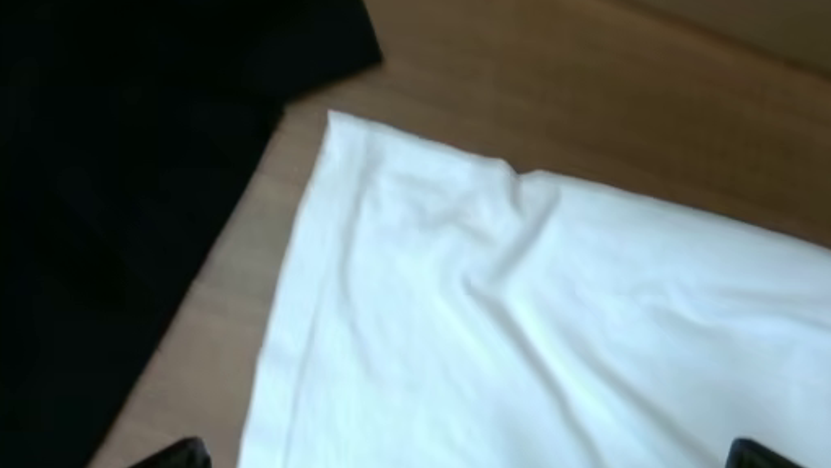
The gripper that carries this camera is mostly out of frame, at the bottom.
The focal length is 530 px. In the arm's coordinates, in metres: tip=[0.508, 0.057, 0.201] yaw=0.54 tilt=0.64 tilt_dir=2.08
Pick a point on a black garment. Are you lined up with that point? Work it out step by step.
Black garment: pixel (124, 80)
Spot straight below the gripper: (460, 404)
Error right in the picture ≈ -0.191 m
Error up in the picture ≈ 0.176 m
Picture right, in the arm's axes = (cos(yaw), sin(yaw)) = (cos(0.54), sin(0.54)) = (0.858, 0.514)
Picture up, in the arm's axes = (-sin(yaw), cos(yaw)) = (-0.514, 0.858)
Move = error right · picture right + error up · picture up = -0.191 · (0.858, 0.514) + 0.176 · (-0.514, 0.858) = (-0.254, 0.053) m
Goal = tip + move = (0.508, 0.057) + (-0.254, 0.053) = (0.254, 0.110) m
Length of the move = √((-0.254)² + 0.053²) = 0.259 m
Lined up (within 0.02 m)? 0.259 ≥ 0.02, so no
